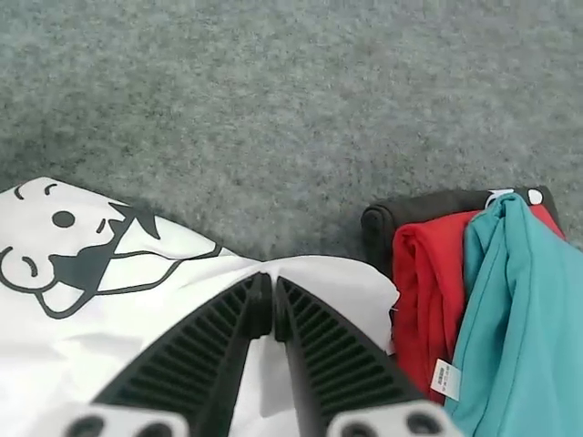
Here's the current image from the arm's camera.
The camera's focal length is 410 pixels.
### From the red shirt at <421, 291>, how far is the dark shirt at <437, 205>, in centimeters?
7.1 centimeters.

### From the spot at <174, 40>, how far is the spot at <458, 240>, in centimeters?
23.5 centimeters.

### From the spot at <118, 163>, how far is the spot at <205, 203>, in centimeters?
5.9 centimeters.

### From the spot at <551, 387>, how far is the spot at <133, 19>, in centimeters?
33.7 centimeters.

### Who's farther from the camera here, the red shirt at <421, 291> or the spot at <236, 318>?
The red shirt at <421, 291>.

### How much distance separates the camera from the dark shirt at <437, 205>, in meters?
0.261 meters.

